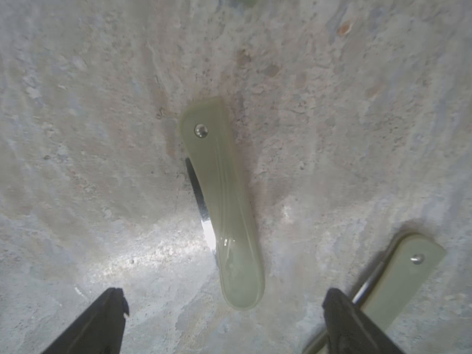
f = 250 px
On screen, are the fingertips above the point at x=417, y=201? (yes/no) No.
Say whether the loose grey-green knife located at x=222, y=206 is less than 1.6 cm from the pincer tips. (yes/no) No.
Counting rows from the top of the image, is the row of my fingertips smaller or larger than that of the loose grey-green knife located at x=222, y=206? Larger.
